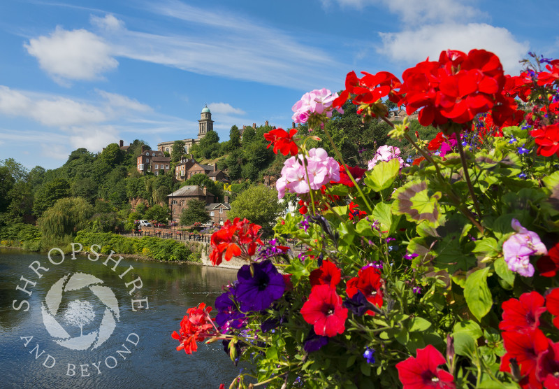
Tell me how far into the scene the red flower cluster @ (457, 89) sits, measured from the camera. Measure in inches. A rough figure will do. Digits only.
21
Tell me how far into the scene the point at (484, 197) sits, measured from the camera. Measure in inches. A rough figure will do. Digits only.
23
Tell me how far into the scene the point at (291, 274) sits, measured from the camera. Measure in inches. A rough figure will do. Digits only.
22
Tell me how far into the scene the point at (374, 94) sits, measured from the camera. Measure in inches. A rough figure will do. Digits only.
22
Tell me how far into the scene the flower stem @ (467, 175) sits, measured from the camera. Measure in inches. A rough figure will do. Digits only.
21
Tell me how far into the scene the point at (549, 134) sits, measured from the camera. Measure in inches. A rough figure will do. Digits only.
22
